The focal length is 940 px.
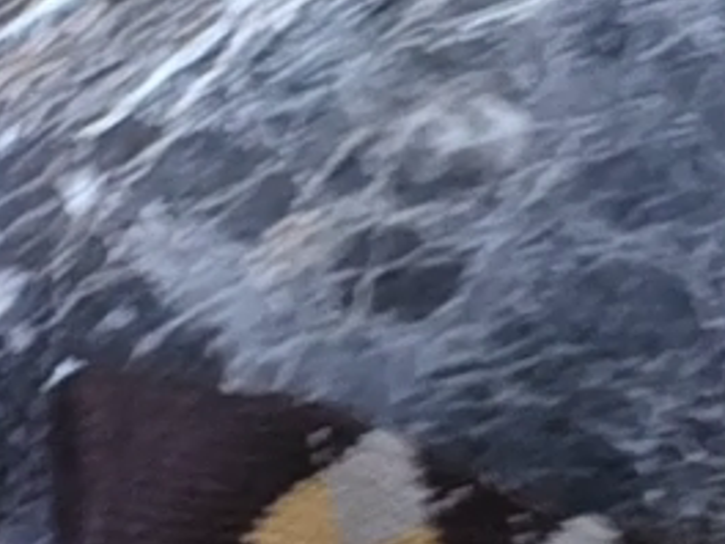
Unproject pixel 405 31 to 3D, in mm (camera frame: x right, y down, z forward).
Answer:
(6, -37, 144)

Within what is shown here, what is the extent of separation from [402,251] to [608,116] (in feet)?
0.140

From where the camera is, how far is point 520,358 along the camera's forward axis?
13.3 cm

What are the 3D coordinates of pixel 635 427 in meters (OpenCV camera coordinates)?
(0.040, 0.023, 0.134)

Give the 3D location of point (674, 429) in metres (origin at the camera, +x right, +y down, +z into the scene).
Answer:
(0.046, 0.024, 0.135)

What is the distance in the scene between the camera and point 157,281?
0.126m

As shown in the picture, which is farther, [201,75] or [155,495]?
[201,75]

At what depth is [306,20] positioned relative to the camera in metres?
0.142

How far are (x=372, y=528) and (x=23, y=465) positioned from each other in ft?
0.152

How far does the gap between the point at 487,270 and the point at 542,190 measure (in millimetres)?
16

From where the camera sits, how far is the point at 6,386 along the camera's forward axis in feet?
0.389

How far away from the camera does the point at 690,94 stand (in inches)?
6.00

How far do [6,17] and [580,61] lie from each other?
0.092 metres

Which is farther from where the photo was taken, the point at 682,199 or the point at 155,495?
the point at 682,199

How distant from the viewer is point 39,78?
0.429 feet

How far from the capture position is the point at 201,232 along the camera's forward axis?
0.130m

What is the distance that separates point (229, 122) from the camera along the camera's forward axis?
13.5 cm

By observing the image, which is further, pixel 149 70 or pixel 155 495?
pixel 149 70

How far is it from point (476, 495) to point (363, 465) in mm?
14

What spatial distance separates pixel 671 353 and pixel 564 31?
5.6 centimetres

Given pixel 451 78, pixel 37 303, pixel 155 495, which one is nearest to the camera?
pixel 155 495

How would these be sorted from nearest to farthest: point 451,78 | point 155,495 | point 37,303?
point 155,495 < point 37,303 < point 451,78

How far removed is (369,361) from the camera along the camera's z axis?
0.129 m
